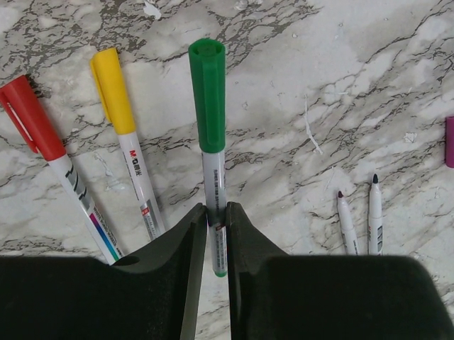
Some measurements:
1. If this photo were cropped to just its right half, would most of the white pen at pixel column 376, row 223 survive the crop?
yes
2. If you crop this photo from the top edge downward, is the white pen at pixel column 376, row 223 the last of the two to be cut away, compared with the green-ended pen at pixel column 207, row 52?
yes
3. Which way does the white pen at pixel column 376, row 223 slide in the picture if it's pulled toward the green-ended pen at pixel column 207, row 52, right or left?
left
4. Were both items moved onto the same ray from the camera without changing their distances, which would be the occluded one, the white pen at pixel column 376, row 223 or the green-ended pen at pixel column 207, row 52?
the white pen
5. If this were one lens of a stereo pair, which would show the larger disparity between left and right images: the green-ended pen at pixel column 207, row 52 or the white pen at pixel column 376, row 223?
the green-ended pen
